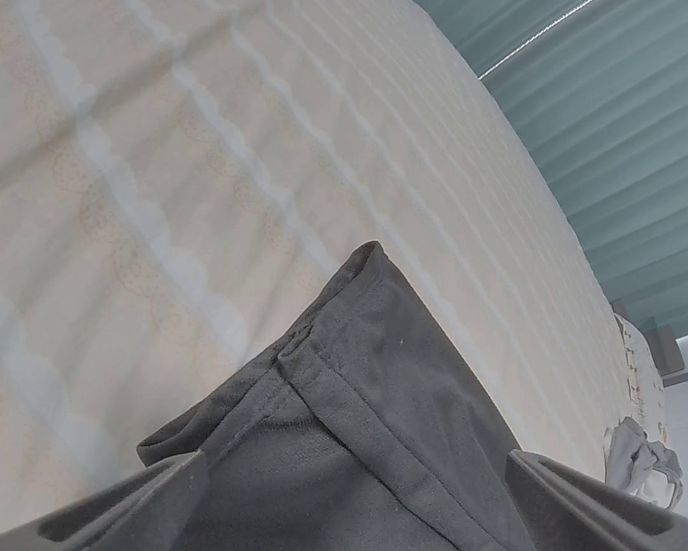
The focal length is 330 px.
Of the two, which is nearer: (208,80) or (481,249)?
(208,80)

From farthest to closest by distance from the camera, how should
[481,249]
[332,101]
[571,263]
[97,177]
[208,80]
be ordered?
[571,263], [481,249], [332,101], [208,80], [97,177]

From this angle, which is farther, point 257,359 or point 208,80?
point 208,80

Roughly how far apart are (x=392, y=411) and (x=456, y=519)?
0.088 meters

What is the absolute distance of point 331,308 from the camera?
162mm

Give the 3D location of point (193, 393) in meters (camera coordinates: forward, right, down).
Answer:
(0.123, -0.063, 0.048)

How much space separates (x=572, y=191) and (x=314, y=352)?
1664 mm

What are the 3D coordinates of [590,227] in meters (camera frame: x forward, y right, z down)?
(1.352, 1.190, -0.250)

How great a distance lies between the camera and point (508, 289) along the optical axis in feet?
1.231

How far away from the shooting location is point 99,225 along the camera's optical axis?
0.123 meters

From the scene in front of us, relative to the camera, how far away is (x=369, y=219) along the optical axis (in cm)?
24.4

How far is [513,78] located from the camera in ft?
4.066

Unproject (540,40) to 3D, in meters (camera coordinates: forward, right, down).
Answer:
(1.099, 0.826, -1.025)

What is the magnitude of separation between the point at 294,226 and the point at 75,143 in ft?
0.407

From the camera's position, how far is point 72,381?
0.312 feet

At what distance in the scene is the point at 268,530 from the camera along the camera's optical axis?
10.8 centimetres

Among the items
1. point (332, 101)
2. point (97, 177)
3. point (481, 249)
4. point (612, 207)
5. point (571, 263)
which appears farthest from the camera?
point (612, 207)

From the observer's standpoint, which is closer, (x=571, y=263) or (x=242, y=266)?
(x=242, y=266)

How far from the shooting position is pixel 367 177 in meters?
0.265

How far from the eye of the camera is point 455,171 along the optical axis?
408 mm

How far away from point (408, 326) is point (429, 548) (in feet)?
0.443

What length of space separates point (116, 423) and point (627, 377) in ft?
4.558
